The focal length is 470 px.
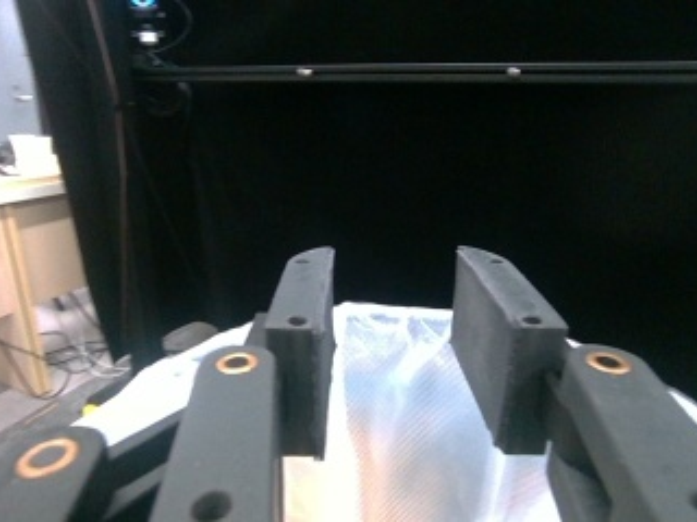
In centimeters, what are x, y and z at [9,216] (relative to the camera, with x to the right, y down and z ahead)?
(-103.3, -13.6, 142.8)

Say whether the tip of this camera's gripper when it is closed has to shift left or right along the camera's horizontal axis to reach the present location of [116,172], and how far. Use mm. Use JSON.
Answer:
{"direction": "left", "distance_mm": 682}

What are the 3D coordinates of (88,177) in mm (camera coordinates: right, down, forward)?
(-741, -239, 1338)

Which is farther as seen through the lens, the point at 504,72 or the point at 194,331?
the point at 194,331

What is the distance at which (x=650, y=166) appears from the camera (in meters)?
0.923

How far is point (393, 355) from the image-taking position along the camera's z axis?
25.7cm

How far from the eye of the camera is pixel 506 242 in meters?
1.096

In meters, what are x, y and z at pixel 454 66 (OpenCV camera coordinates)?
(0.227, -0.419, 1.014)

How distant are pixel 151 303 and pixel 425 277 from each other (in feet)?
2.986

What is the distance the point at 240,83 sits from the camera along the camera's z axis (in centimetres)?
129.9

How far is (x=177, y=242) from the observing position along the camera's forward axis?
154.4cm

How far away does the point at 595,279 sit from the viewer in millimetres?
1028

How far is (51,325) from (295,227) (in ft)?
4.534

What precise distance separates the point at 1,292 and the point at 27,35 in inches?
30.62

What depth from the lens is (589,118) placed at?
946mm

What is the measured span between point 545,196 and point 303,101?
0.640 meters

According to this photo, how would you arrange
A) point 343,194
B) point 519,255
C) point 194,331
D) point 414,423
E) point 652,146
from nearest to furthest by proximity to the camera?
1. point 414,423
2. point 652,146
3. point 519,255
4. point 343,194
5. point 194,331

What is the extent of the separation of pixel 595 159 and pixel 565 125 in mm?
94

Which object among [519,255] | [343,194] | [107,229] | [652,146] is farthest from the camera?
[107,229]

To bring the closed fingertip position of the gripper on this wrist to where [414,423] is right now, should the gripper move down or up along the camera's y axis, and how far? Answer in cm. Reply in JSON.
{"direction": "down", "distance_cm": 8.0}

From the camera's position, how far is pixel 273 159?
4.340 feet

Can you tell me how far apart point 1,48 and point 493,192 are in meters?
4.362

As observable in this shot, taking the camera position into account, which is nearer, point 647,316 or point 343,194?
point 647,316

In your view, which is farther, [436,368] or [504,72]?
[504,72]

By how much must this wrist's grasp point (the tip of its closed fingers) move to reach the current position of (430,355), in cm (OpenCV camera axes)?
(3.5, 4.4, 14.1)

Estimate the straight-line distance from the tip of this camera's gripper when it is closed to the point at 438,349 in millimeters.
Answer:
152

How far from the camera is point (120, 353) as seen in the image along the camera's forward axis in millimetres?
1571
